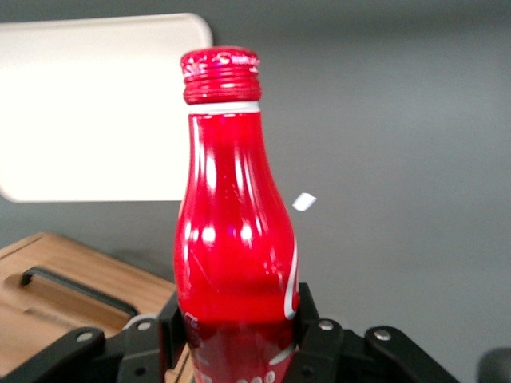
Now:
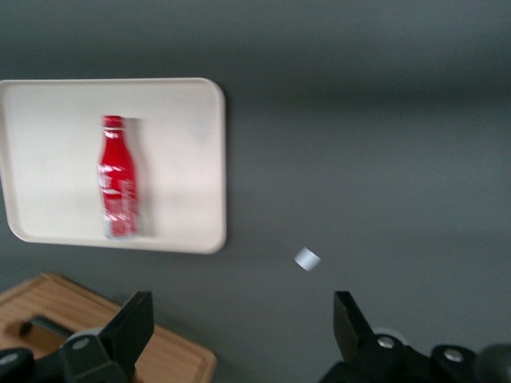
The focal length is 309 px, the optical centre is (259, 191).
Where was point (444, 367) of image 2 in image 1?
on the gripper
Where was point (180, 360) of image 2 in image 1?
hidden
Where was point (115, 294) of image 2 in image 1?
[113, 248]
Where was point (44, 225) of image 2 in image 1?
[34, 184]
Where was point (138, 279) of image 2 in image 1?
[137, 233]
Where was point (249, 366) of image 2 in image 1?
hidden
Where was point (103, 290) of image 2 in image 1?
[102, 245]
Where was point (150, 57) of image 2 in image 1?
out of view
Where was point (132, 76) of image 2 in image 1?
[110, 15]
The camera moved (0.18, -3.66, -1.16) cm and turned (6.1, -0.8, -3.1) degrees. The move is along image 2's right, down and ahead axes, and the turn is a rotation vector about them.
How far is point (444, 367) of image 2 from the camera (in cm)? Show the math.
Same point in image 1: it moves with the camera, so can't triangulate
Estimated depth: about 8.5 cm
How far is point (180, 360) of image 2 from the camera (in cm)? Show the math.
Same point in image 1: hidden, so can't triangulate
Estimated depth: about 47.9 cm
